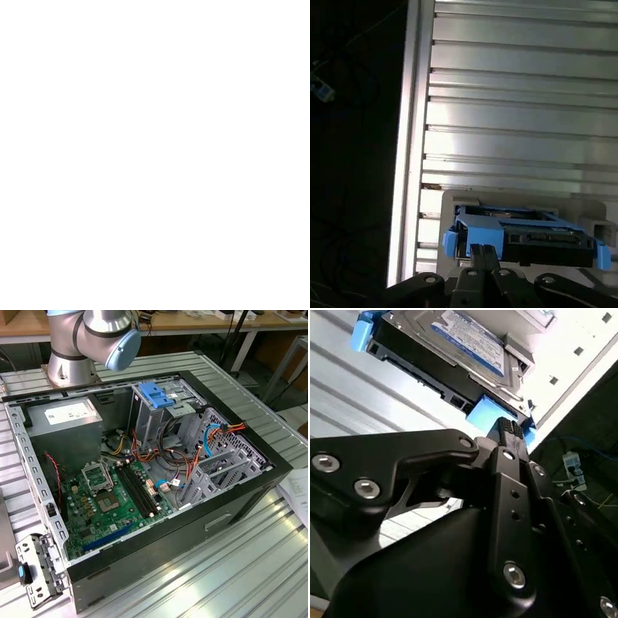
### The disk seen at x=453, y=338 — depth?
Estimated at 190 mm.

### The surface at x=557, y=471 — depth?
Estimated at 1347 mm.

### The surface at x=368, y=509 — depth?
Estimated at 69 mm.

